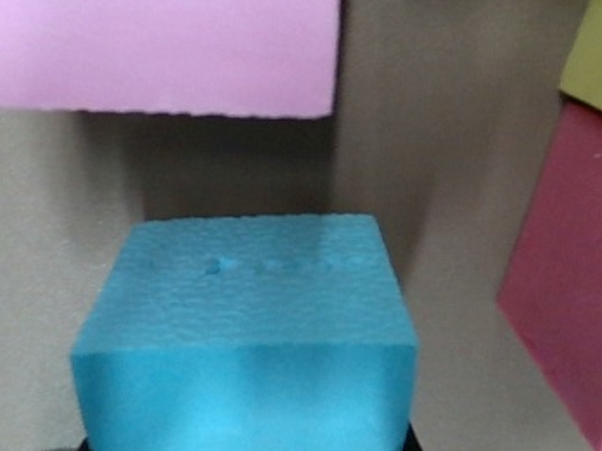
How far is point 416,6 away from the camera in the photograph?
15.3 cm

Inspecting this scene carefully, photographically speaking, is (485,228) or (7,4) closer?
(7,4)

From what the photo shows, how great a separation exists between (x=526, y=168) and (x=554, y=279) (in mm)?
30

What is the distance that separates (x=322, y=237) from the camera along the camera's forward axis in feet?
0.495

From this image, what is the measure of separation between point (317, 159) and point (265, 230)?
25 mm

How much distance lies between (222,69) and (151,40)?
0.036 feet

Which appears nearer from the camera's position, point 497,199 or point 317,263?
point 317,263

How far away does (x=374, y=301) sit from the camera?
0.126 metres

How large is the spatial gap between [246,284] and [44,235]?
0.068 meters

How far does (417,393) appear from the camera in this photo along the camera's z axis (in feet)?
0.651

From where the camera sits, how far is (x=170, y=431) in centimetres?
11.7

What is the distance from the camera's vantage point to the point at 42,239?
170mm

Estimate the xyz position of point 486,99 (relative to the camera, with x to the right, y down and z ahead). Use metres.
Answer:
(0.046, -0.031, 0.164)

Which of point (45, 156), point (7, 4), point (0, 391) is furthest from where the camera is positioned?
point (0, 391)

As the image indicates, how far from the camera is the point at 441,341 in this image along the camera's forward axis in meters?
0.192

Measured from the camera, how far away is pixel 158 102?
0.325ft

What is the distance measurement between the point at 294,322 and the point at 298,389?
1.1 cm

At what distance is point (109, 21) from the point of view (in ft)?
0.309

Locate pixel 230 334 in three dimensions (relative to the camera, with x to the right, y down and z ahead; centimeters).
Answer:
(-1.2, 1.8, 11.4)

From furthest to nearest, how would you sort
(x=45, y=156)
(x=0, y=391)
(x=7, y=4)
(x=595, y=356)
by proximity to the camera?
(x=0, y=391)
(x=45, y=156)
(x=595, y=356)
(x=7, y=4)

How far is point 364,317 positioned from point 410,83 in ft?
0.218

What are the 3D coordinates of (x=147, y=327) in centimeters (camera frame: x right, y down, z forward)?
(-2.6, 1.7, 11.6)

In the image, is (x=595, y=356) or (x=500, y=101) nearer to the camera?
(x=595, y=356)
